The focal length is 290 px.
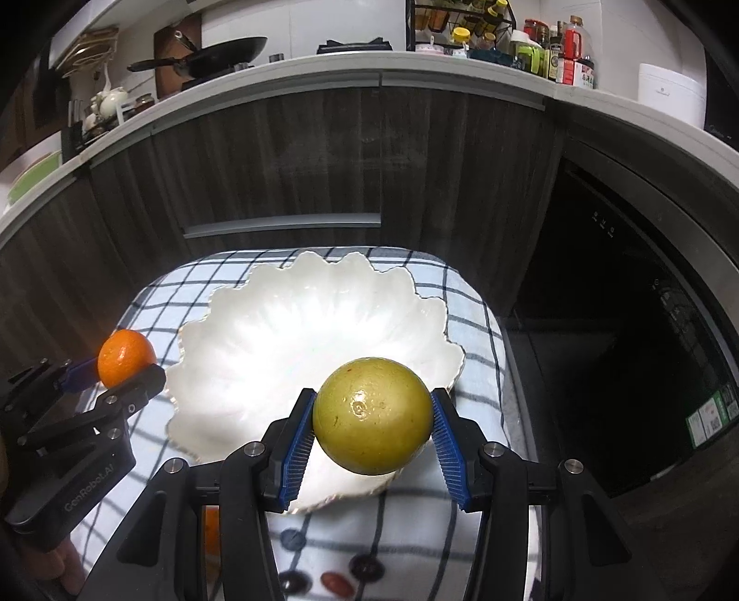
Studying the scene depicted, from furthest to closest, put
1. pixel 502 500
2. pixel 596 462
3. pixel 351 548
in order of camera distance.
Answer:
pixel 596 462 → pixel 351 548 → pixel 502 500

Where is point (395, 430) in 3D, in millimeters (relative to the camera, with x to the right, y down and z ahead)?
(7, 36, 87)

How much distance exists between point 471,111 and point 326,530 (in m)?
0.699

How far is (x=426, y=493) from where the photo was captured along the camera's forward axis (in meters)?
0.205

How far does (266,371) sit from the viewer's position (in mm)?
303

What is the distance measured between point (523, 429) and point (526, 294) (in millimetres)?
371

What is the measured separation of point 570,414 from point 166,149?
45.03 inches

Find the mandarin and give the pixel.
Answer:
(126,357)

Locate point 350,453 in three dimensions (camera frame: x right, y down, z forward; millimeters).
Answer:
(-8, 45, 87)

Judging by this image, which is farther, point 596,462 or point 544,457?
point 544,457

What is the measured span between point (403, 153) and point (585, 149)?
387 mm

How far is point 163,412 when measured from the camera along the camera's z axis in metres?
0.255

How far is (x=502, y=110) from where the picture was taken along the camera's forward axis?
43.3cm

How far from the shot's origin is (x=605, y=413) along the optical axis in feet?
1.159

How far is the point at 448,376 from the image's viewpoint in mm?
227

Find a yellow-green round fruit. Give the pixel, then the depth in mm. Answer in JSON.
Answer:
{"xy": [373, 416], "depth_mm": 88}

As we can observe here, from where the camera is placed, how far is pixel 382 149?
53.1 centimetres

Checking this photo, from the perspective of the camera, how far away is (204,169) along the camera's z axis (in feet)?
1.806

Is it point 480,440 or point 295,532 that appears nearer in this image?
point 480,440
